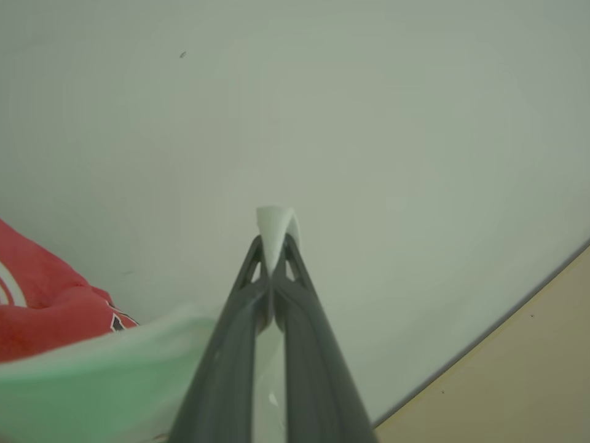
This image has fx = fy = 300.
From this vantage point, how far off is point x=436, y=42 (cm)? 49.1 centimetres
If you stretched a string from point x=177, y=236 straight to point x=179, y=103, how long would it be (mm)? 198 millimetres
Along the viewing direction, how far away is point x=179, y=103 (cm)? 38.5 centimetres
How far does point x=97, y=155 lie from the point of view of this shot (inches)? 14.2 inches
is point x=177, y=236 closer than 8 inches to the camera No
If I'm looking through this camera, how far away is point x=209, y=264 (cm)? 51.6 centimetres
